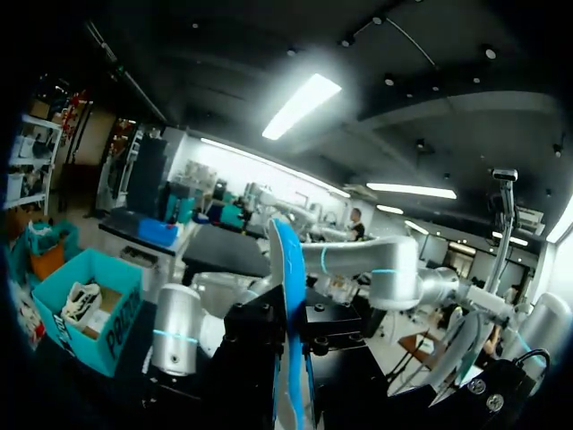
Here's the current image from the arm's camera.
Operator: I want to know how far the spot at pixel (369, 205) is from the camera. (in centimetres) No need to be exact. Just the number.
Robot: 554
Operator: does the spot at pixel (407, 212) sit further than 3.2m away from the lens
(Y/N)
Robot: Y
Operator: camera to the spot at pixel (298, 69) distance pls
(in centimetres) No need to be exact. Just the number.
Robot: 199
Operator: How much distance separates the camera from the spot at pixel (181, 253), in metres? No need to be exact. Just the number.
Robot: 1.30
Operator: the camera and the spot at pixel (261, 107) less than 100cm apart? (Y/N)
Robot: N
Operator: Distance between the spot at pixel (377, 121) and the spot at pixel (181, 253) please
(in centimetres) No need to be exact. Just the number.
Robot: 274
